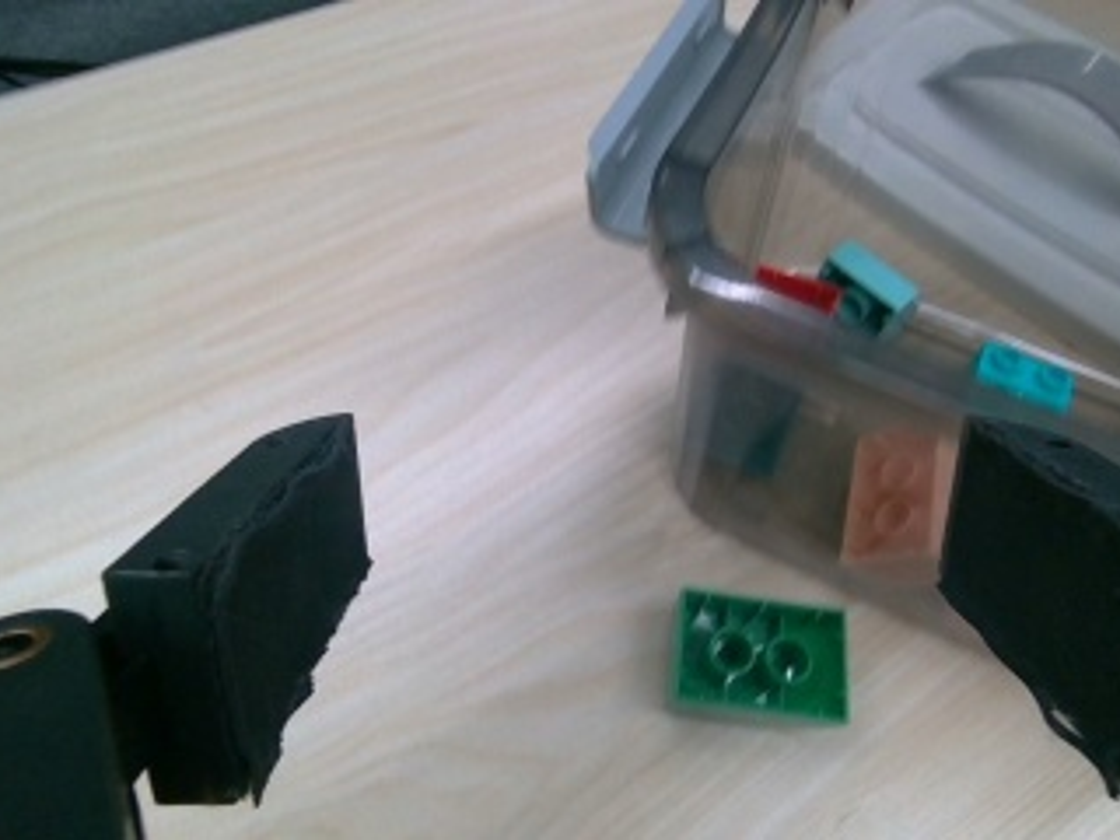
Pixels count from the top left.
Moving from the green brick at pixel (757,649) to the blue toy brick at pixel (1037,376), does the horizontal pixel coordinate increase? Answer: Yes.
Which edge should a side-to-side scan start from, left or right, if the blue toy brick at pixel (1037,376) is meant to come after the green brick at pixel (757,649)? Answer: Left.
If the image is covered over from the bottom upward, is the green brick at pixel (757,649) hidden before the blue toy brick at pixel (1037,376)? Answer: Yes.
